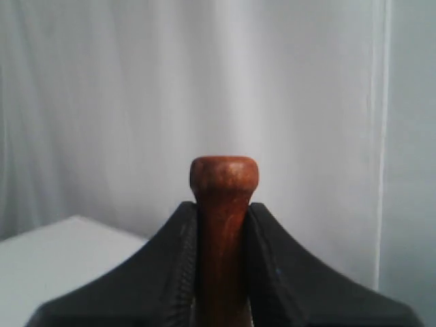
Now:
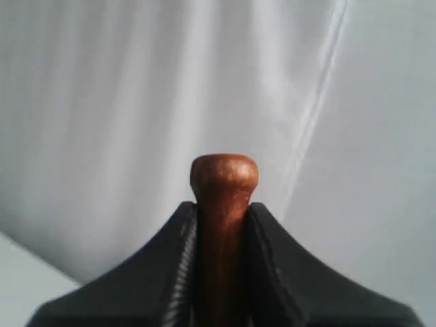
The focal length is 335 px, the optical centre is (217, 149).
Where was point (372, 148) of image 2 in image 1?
out of view
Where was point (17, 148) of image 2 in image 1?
[90, 124]
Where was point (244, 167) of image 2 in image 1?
moved
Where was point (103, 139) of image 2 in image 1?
[162, 77]
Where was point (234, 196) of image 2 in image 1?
moved
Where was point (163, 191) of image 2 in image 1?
[236, 107]
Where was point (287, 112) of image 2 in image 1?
out of view
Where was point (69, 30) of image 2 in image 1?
out of view
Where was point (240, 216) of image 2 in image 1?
on the gripper
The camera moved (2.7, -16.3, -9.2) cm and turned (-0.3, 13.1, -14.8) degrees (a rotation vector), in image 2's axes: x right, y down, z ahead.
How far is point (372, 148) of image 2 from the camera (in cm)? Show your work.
Same point in image 1: out of view, so can't triangulate
Depth by eye ~ 50.5 cm
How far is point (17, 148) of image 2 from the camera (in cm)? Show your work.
Same point in image 1: (90, 124)
Lens distortion: small
Corrected for the turn = (90, 124) rotated by (0.3, -13.1, 14.8) degrees = (6, 73)
Parallax in y = 73 - 148 = -75 px
Pixels from centre = 73 - 149 = -76 px
Depth = (focal length * move down - pixels from centre * move ahead) / parallax = (335 * (-16.3) - (-76) * (-9.2)) / (-75) = (-5460.5 - 699.2) / (-75) = -6159.7 / (-75) = 82.1 cm
